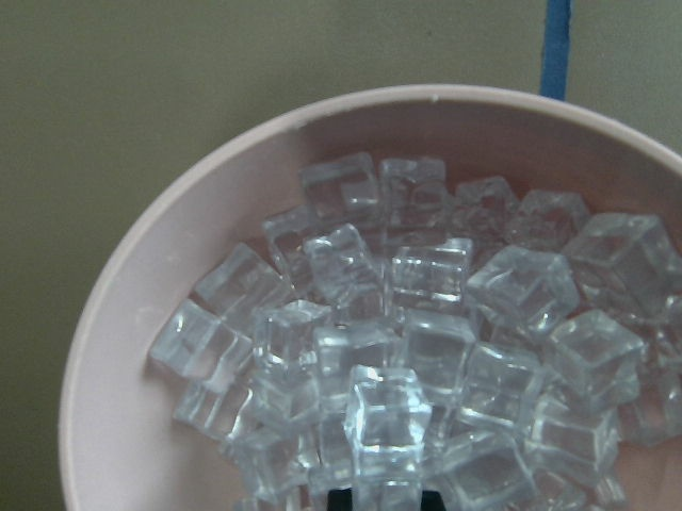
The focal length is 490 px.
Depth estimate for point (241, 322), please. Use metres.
approx. 0.174 metres

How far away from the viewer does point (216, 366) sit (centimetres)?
approx. 17.3 centimetres

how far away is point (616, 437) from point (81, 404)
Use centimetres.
approx. 16.4 centimetres

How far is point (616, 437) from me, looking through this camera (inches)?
approx. 6.3 inches

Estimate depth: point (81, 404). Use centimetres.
approx. 13.7 centimetres

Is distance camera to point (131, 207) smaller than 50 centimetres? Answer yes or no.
yes

